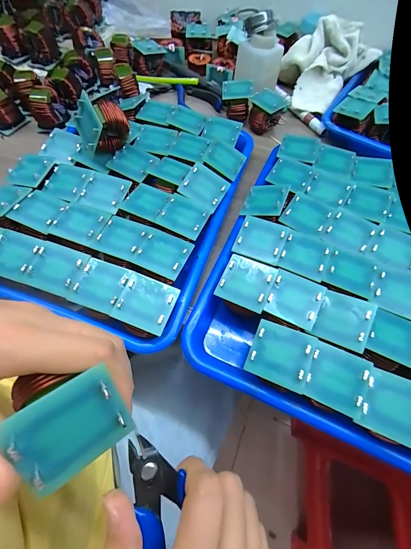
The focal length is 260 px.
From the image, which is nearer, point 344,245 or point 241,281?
point 241,281

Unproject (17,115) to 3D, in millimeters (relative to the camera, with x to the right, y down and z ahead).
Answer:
(-286, -242, 396)

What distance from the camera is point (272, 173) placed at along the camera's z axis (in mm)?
310

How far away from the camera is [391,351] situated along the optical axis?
215 mm

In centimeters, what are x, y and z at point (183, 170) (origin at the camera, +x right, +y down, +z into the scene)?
(-2.6, -12.6, 31.4)

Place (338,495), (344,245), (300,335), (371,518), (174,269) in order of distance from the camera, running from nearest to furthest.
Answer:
(300,335) → (174,269) → (344,245) → (371,518) → (338,495)

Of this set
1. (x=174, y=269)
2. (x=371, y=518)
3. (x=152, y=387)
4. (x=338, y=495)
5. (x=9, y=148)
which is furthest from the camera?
(x=338, y=495)

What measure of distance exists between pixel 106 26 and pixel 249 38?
12.55 inches

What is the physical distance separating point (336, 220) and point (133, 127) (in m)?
0.279

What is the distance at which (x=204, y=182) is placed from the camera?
29.7cm

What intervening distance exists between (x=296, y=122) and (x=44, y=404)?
503 mm

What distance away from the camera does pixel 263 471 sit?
0.877 meters

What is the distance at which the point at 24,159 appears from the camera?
30.7cm

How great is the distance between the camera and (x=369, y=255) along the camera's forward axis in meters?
0.265

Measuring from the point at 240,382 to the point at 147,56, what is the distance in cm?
53.9

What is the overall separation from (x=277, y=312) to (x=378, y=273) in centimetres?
11.1

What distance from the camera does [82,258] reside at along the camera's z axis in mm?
246

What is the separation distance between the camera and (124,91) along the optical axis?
41.4 cm

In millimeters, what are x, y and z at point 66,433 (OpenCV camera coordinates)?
(-62, 71, 116)

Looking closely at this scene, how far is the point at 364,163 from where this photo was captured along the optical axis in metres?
0.327

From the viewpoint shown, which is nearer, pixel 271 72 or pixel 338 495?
pixel 271 72

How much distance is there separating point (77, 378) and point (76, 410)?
0.60 inches
